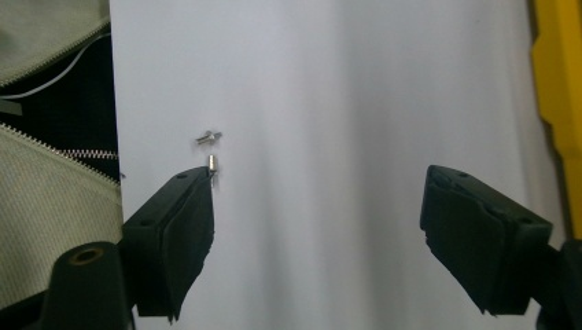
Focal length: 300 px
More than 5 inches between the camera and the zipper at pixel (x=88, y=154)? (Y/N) Y
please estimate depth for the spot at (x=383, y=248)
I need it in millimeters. 193 millimeters
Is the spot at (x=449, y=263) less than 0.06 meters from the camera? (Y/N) N
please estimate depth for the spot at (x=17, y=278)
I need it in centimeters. 17.0 centimeters
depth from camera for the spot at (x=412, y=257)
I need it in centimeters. 19.5 centimeters
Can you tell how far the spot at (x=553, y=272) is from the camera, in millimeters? 61 millimeters
